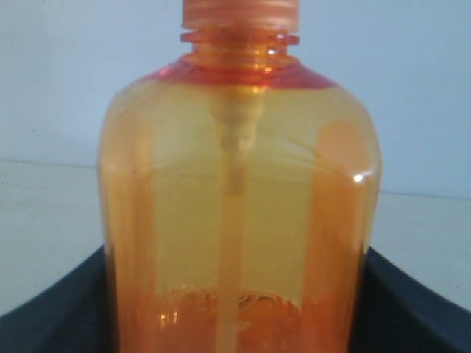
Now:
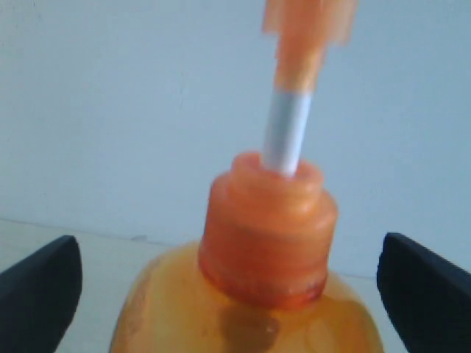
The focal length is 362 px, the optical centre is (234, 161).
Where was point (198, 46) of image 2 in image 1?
out of view
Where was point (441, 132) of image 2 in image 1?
[454, 33]
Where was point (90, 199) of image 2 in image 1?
[84, 136]
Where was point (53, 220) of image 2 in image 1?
[49, 160]
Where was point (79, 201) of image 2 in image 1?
[73, 139]
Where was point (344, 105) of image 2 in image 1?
[348, 10]
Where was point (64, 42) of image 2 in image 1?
out of view
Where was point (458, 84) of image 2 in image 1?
out of view
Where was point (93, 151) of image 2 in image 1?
[80, 83]
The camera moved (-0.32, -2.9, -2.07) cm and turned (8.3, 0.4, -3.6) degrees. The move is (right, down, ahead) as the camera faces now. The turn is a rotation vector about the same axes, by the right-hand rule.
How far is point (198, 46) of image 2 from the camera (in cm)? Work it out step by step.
Same point in image 1: out of view, so can't triangulate
Estimated depth ≈ 42.0 cm
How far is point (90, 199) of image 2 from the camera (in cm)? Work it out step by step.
Same point in image 1: (84, 136)
Lens distortion: small
With the camera's turn undone = (84, 136) rotated by (-8.3, -0.4, 3.6) degrees = (81, 179)
Disparity in y = 179 - 199 = -20 px
Pixels from centre = 179 - 161 = 18 px
Depth = (focal length · move down - pixels from centre · move ahead) / disparity = (362 · (-2.9) - 18 · (-2.07)) / (-20) = (-1049.8 - (-37.26)) / (-20) = -1012.54 / (-20) = 50.6 cm
